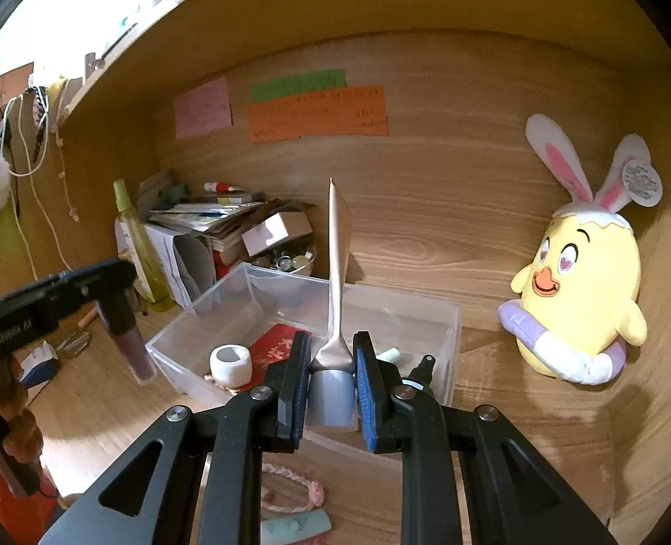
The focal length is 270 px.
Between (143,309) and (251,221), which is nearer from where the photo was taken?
(251,221)

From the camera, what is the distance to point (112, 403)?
0.223 metres

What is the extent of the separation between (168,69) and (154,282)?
1.040 feet

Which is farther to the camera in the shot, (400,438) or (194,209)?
(194,209)

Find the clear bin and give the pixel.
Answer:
(449, 329)

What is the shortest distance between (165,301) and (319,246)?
0.885 ft

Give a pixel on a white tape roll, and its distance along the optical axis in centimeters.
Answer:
(231, 364), 21.9 centimeters

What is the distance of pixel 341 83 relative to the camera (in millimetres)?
281

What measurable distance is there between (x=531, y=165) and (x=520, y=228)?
3.26 inches

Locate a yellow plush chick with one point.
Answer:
(581, 290)

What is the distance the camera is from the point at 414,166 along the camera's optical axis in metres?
0.306

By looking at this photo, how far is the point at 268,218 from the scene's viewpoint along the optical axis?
0.345 meters

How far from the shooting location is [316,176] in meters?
0.363

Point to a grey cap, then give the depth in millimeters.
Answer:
[332,401], 91 millimeters

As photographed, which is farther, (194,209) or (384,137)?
(194,209)

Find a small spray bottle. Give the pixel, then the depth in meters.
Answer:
(422, 370), 0.227 meters

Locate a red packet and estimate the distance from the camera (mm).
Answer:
[274, 347], 295 mm

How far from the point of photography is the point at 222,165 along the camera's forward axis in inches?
16.10

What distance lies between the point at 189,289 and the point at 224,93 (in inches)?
12.12

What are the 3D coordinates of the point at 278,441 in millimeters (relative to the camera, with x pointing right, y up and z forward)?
(-15, -45, 61)

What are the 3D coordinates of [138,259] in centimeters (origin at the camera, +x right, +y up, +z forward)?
(-29.3, 2.0, 33.0)

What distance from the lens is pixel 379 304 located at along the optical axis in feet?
0.892

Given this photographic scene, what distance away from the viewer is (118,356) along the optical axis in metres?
0.291
